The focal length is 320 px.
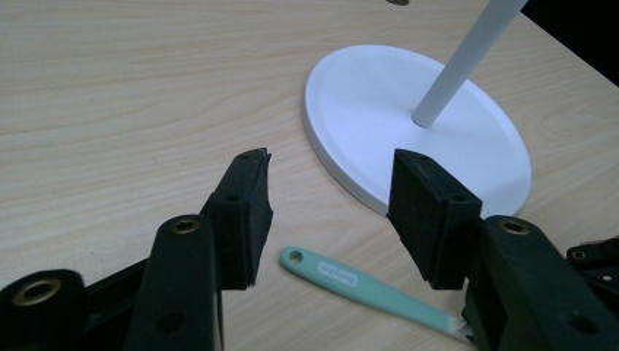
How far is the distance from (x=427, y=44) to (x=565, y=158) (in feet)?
0.638

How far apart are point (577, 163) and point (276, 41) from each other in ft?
1.071

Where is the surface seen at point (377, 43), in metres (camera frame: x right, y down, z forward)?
(0.076, -0.149, 0.355)

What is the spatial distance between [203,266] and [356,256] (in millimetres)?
152

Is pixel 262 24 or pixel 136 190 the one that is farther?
pixel 262 24

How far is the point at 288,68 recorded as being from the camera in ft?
0.955

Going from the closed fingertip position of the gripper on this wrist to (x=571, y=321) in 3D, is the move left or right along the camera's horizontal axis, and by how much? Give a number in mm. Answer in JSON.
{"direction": "right", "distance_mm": 33}

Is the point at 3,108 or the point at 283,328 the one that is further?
the point at 3,108

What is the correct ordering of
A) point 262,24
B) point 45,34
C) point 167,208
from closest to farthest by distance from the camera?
point 167,208 < point 45,34 < point 262,24

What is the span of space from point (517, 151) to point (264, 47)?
25.2cm

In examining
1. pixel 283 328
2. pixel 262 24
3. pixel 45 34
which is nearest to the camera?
pixel 283 328

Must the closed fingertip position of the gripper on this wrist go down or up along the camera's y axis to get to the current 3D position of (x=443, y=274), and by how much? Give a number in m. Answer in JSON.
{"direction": "down", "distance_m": 0.019}

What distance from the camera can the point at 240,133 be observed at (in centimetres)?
23.4

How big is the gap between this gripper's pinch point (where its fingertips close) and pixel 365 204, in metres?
0.115

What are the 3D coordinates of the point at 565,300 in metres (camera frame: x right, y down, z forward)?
(0.044, 0.021, 0.054)

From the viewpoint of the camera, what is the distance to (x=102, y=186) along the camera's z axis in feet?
0.613

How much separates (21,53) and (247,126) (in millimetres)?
170

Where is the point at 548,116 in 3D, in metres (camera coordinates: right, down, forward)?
(0.271, -0.068, 0.357)

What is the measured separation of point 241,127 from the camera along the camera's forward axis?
237 mm

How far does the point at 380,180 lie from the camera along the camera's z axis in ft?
0.744

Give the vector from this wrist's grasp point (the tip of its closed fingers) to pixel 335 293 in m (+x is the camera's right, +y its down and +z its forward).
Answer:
(0.005, 0.061, 0.071)

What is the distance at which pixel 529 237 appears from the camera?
7.0 cm

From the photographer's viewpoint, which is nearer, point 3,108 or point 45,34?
point 3,108

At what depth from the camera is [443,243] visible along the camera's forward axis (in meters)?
0.082

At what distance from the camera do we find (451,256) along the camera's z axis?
0.083 meters

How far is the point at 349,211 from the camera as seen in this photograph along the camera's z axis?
0.219 meters
